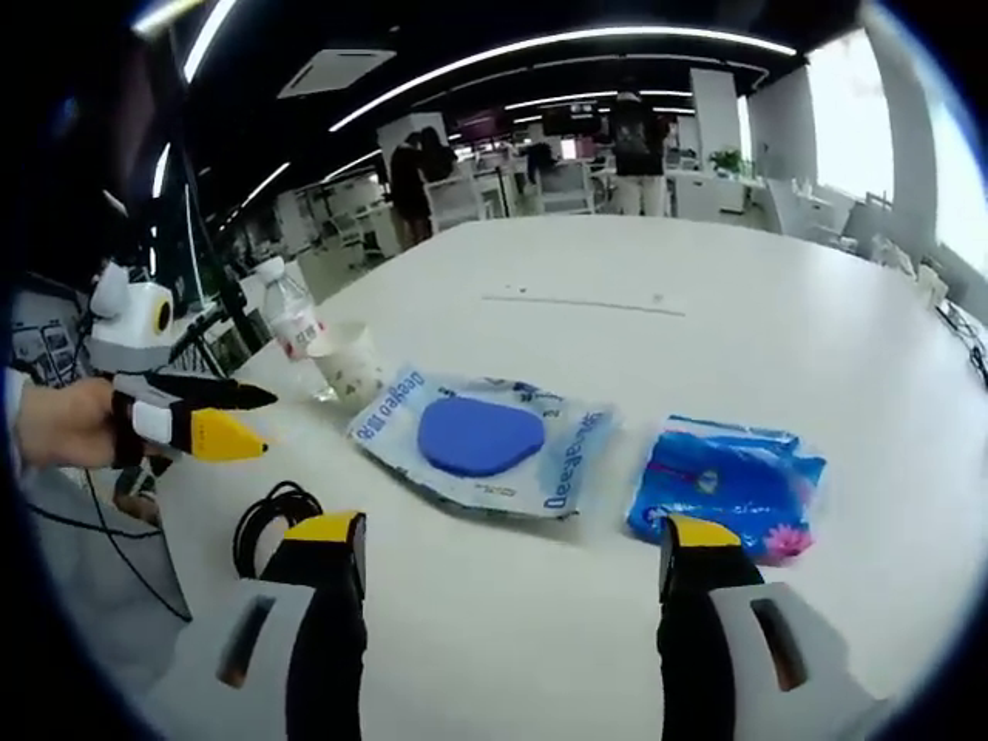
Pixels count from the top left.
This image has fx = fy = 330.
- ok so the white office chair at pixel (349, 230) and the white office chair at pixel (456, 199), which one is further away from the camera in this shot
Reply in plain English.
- That's the white office chair at pixel (349, 230).
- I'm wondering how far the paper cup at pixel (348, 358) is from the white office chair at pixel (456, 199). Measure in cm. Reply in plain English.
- Close to 283.8 cm.
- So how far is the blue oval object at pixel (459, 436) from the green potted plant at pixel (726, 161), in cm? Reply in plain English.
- Roughly 354.5 cm in a straight line.
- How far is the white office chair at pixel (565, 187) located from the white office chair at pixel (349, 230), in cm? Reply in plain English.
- Close to 343.8 cm.
